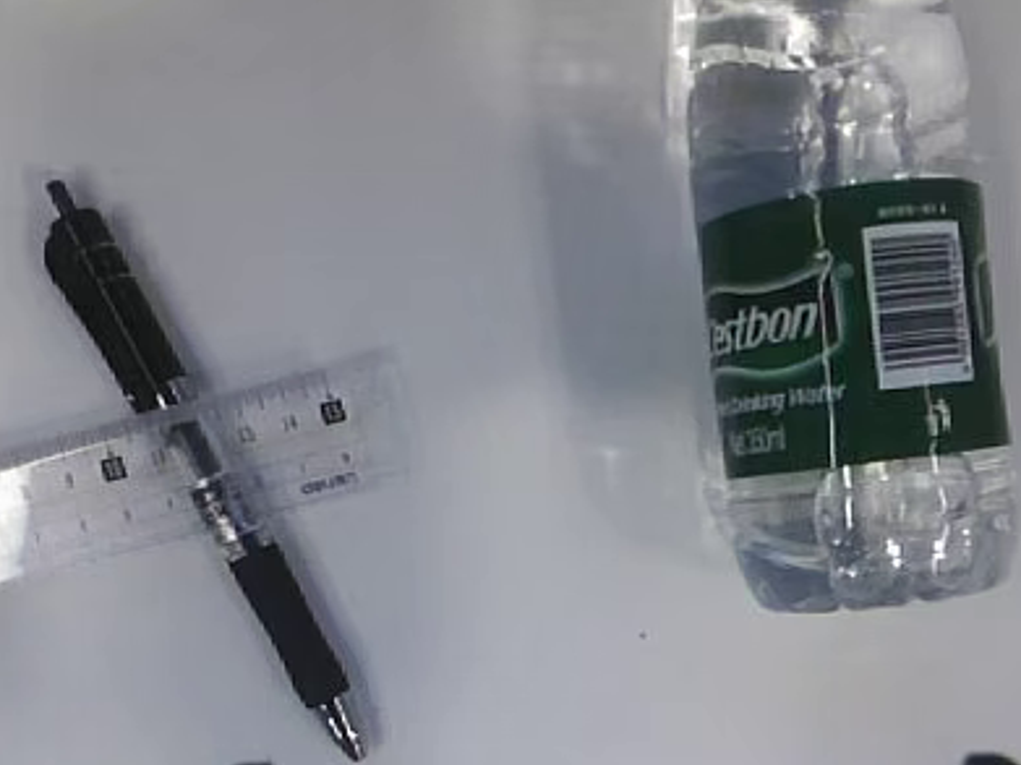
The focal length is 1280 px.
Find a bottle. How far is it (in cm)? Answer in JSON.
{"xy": [865, 486], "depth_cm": 24.8}
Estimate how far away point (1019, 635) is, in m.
0.310
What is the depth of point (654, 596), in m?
0.306
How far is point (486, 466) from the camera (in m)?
0.302
